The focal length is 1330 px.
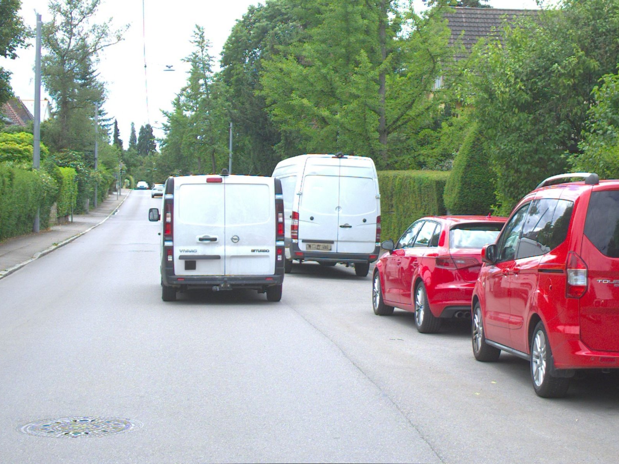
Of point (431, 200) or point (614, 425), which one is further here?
point (431, 200)

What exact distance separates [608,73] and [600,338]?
1538cm

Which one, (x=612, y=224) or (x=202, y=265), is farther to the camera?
(x=202, y=265)

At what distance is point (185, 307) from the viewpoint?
18.7m

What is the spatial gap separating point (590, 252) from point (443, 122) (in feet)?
127

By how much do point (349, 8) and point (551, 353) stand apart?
39086mm

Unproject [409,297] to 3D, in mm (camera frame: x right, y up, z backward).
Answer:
(1266, -830, -16809)

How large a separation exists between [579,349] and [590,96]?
15.5 metres

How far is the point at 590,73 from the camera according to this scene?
2420cm

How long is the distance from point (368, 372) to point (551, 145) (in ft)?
45.0

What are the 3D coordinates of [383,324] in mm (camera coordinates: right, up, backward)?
(936, -1167, -16854)

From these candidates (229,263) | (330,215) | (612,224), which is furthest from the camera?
(330,215)

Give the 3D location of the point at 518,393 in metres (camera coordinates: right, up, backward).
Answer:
(1.66, -1.28, -10.56)

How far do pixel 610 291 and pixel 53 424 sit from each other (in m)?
4.10

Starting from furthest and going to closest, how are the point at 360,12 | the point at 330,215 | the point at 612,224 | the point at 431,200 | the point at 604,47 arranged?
1. the point at 360,12
2. the point at 431,200
3. the point at 330,215
4. the point at 604,47
5. the point at 612,224

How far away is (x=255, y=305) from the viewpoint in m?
19.5

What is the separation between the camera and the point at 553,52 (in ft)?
81.1

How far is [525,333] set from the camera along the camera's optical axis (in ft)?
36.3

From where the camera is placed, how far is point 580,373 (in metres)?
10.1

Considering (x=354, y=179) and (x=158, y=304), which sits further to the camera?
(x=354, y=179)

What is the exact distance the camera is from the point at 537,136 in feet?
82.5

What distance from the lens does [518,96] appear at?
24.8m

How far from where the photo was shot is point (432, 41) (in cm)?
4464
